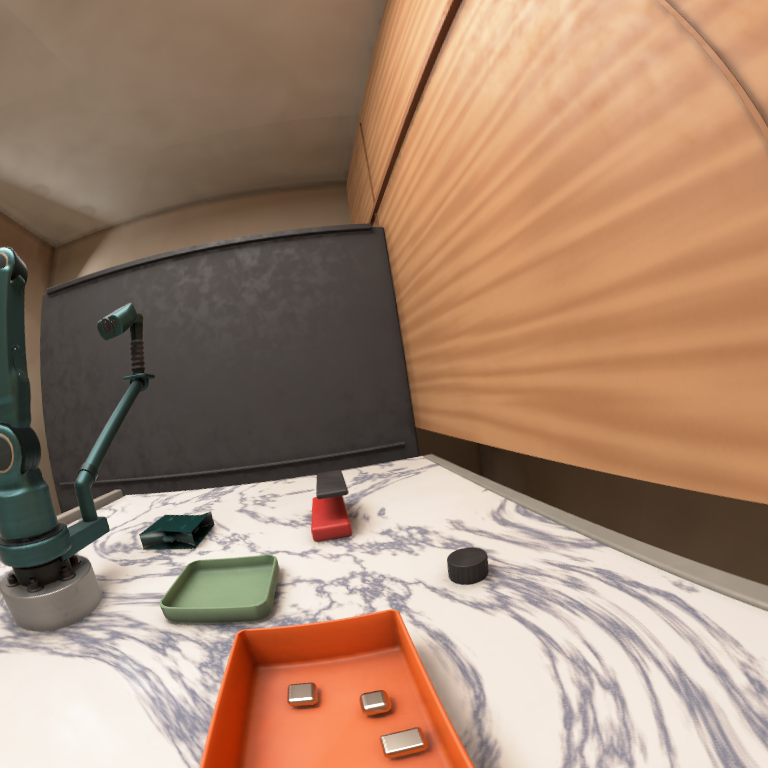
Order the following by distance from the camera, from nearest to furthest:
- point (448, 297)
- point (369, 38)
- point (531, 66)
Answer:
point (531, 66), point (448, 297), point (369, 38)

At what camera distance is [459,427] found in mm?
800

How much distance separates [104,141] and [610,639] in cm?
224.2

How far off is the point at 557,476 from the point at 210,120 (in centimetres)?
233.4

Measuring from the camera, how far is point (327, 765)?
0.350 ft

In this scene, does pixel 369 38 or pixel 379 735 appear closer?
pixel 379 735

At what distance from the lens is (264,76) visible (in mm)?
994

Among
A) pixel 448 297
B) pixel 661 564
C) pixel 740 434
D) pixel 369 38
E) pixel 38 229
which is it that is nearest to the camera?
pixel 740 434

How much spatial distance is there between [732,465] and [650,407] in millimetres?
111

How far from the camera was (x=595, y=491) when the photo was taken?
1.10 metres

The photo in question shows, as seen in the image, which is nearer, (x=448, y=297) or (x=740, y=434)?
(x=740, y=434)

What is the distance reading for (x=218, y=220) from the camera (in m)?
1.85

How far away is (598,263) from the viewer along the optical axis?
0.32 meters

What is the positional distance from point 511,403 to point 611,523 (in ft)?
3.00

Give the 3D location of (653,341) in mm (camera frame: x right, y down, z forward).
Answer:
(266, -42, 264)

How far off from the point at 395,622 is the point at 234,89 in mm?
1820

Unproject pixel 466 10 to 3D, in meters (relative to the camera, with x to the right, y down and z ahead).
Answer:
(0.154, -0.698, 0.350)

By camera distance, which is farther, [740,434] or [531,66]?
[531,66]

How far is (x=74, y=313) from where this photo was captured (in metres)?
0.94

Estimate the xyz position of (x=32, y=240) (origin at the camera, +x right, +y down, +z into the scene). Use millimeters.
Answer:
(-2416, -986, 1305)

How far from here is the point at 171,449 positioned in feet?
3.31

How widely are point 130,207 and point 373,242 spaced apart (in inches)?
70.04

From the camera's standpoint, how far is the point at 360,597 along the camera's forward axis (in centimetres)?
31.6
